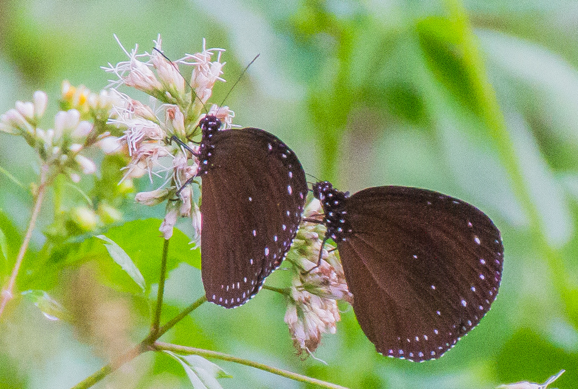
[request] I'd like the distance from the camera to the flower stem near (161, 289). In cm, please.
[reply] 21.5
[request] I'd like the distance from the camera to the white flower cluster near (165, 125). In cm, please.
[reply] 23.9
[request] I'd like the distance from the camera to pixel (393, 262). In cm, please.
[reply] 26.5
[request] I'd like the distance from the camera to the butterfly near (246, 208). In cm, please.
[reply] 24.4
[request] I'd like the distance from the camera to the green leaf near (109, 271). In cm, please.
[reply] 24.2
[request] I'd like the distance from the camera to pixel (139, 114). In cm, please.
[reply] 23.6
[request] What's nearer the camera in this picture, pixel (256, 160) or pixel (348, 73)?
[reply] pixel (256, 160)
